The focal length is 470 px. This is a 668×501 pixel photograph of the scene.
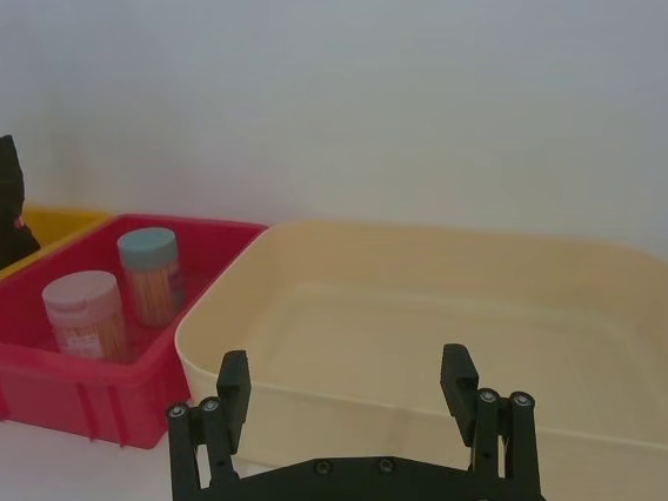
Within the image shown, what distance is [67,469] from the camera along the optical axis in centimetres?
28.7

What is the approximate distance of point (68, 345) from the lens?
0.324 meters

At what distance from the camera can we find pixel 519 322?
1.441ft

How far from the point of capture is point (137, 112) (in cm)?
47.4

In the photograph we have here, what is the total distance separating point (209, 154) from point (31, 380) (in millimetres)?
270

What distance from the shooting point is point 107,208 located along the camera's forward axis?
52.8 cm

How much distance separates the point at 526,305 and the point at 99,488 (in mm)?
386

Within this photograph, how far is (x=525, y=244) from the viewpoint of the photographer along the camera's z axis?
433 millimetres

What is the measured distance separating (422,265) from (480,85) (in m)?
0.171

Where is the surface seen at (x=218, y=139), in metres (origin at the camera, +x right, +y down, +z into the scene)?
(-0.117, -0.112, 0.468)

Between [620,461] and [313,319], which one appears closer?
[620,461]

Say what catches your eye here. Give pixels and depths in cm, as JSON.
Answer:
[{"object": "beige tub", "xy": [418, 320], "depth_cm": 44.3}]

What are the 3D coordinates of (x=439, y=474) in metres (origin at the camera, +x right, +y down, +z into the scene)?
(0.025, 0.053, 0.108)

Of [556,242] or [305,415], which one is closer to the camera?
[305,415]

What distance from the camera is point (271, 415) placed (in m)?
0.248

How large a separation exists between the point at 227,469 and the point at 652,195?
432mm

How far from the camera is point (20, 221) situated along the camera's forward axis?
46.0 centimetres

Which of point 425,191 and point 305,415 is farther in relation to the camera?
point 425,191
